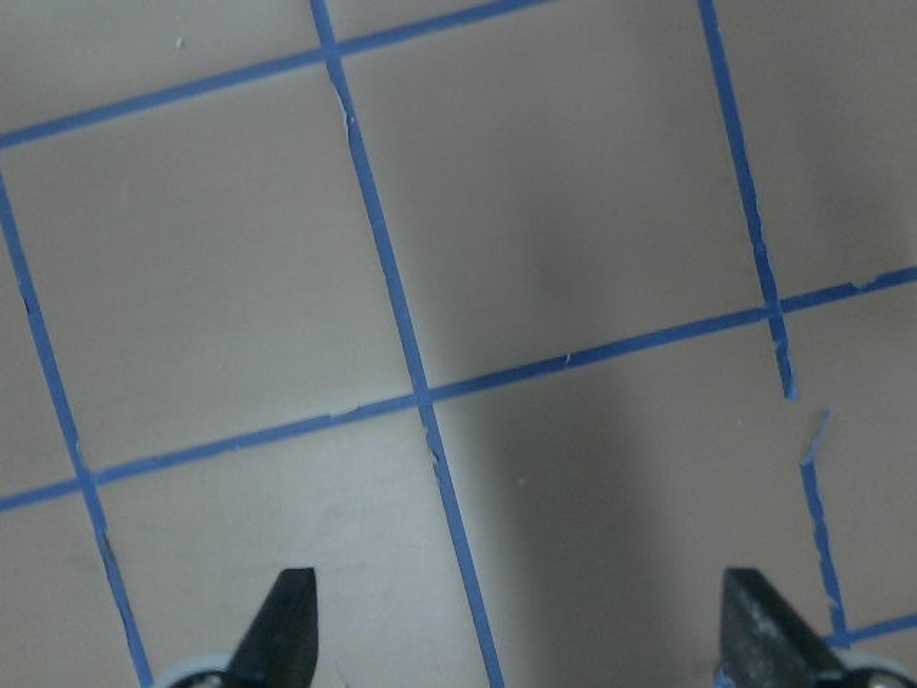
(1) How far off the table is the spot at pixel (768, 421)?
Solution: About 0mm
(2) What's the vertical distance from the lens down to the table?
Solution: About 447mm
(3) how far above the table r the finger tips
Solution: About 291mm
